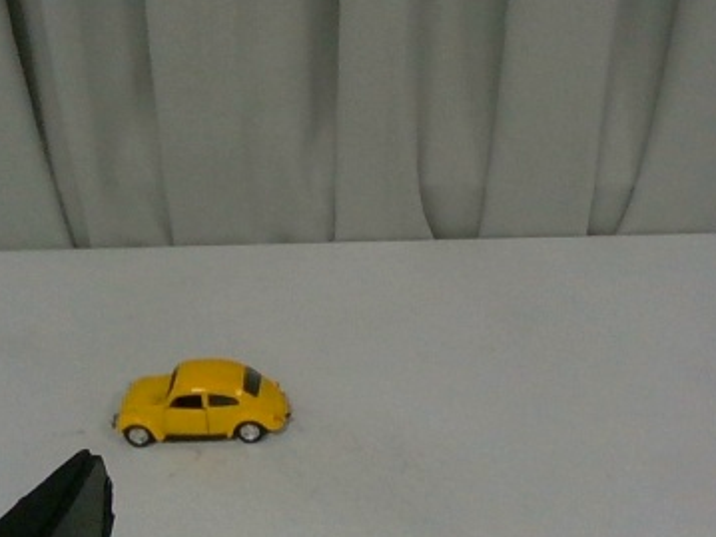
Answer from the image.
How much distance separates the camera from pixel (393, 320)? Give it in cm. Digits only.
61.3
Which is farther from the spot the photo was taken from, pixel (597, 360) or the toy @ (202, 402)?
pixel (597, 360)
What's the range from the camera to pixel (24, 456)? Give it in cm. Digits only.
46.7
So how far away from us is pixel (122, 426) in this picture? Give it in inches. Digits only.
18.0
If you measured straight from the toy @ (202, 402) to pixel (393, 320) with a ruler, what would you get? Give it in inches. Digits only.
8.0
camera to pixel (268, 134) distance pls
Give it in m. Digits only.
0.622
